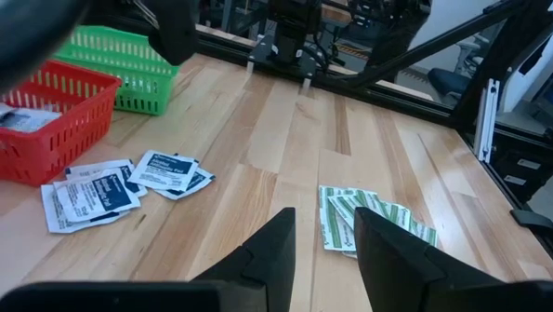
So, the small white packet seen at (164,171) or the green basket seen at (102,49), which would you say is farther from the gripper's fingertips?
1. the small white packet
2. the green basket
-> 2
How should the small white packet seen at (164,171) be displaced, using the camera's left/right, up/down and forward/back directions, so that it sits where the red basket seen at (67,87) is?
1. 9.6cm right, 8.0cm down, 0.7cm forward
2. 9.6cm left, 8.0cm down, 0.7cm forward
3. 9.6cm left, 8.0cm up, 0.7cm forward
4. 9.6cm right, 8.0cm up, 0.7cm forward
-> 3
